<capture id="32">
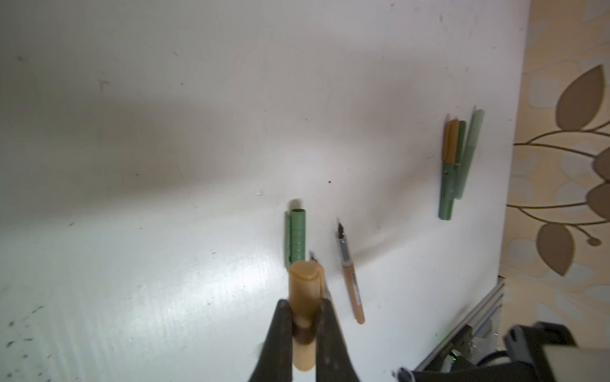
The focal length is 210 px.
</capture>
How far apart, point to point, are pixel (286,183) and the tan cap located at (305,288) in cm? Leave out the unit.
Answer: 11.2
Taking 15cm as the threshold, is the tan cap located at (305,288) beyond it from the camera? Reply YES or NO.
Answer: NO
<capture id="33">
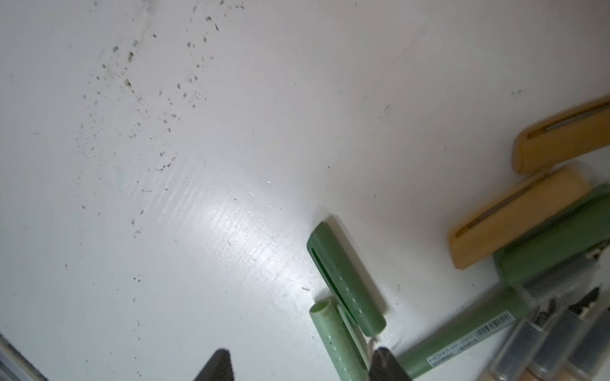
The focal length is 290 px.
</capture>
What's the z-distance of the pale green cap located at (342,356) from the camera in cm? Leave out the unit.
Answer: 14.7
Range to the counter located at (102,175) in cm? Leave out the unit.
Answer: 17.8
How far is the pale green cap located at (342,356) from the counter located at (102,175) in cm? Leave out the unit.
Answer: 17.4
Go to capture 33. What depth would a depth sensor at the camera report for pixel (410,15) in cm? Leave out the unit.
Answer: 13.1
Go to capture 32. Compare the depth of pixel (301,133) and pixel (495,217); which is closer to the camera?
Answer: pixel (301,133)
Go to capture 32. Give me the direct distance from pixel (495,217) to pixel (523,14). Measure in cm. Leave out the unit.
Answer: 37.3
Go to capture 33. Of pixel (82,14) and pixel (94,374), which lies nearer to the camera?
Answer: pixel (82,14)
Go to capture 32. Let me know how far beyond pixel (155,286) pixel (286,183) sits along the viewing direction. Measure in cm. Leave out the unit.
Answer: 4.1
